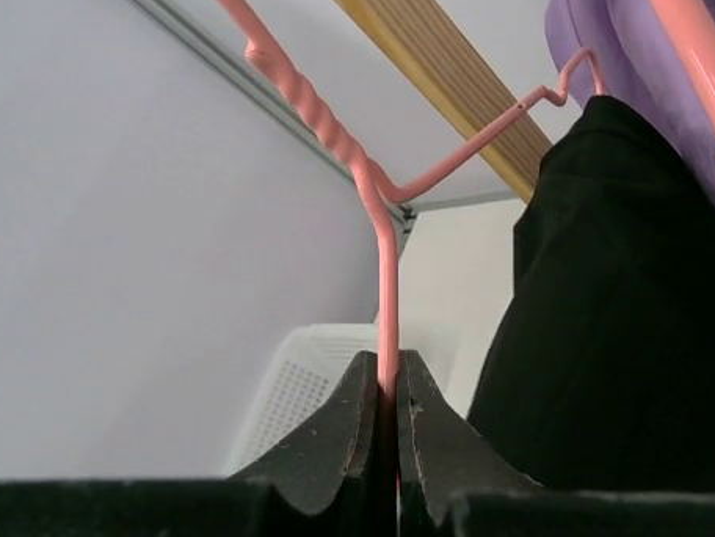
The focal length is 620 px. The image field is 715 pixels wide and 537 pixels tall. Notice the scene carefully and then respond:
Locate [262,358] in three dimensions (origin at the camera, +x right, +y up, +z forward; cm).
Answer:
(-14.3, -13.8, 95.4)

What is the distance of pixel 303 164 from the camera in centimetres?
101.0

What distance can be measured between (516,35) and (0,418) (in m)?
0.734

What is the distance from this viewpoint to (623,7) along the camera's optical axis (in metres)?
0.363

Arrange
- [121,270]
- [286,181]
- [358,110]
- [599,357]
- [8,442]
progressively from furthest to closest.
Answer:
[286,181]
[358,110]
[121,270]
[8,442]
[599,357]

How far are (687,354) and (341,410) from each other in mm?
182

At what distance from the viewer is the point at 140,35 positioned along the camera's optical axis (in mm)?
857

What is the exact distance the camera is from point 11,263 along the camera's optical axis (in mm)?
755

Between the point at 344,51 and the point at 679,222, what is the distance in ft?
2.086

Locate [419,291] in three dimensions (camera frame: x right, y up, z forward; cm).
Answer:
(9.7, -3.5, 94.4)

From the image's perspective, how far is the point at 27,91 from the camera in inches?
30.36

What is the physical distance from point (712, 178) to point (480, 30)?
48.3cm

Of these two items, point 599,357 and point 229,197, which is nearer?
point 599,357

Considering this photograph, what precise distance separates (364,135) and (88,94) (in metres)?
0.385

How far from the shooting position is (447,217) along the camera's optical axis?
99.2 centimetres

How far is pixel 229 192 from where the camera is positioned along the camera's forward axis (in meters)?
0.930

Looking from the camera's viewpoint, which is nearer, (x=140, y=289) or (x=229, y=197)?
(x=140, y=289)

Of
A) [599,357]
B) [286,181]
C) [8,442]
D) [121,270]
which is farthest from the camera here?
[286,181]

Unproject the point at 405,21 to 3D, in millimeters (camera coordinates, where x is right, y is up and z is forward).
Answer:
(28, 142, 354)

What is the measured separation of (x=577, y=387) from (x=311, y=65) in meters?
0.728

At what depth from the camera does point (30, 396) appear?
2.497 ft

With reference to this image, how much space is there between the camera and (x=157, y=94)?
0.867m
